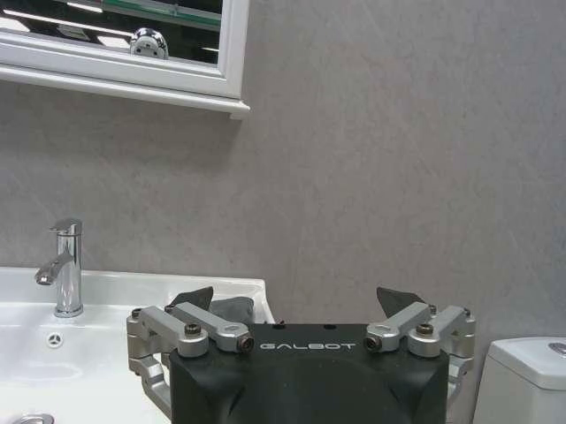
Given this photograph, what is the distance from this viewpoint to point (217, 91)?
0.642 metres

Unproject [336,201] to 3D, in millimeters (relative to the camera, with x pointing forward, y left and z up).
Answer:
(840, -140, 30)

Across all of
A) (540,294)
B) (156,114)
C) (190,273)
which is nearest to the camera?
(156,114)

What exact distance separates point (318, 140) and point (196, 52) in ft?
1.061

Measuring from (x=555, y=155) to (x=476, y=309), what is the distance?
483mm

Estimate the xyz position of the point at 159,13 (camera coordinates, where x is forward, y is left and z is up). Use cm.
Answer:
(63.7, 22.1, 37.4)

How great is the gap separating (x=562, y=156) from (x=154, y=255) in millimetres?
1115

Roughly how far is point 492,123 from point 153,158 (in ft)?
2.791

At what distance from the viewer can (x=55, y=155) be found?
0.702 m

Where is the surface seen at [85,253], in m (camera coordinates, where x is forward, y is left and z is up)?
(0.741, 0.417, -0.086)

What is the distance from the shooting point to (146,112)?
0.724m

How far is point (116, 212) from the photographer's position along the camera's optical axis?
742 mm

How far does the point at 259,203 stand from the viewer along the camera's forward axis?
2.630 ft

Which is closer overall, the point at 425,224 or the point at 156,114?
the point at 156,114

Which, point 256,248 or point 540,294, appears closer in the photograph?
point 256,248

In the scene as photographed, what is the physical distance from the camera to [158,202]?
75.6cm

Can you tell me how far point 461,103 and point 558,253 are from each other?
0.542 m

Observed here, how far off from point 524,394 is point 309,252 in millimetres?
648

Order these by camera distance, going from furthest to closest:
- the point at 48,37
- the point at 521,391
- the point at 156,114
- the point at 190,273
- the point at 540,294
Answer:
the point at 540,294
the point at 521,391
the point at 190,273
the point at 156,114
the point at 48,37

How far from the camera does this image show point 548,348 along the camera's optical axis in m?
0.942

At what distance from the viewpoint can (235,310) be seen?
0.680 m

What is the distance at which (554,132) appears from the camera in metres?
0.939

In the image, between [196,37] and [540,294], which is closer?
[196,37]
